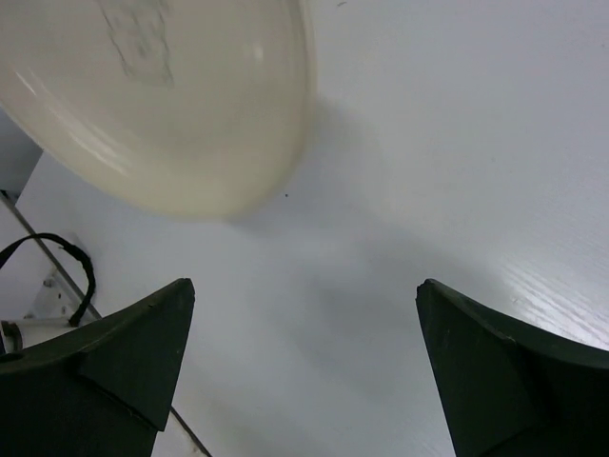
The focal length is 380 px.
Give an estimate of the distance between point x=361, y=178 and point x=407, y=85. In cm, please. 9.7 cm
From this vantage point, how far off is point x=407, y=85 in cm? 35.0 cm
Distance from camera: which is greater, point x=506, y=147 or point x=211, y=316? point x=211, y=316
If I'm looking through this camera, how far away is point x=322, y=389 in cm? 34.0 cm
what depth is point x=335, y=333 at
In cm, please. 34.2 cm
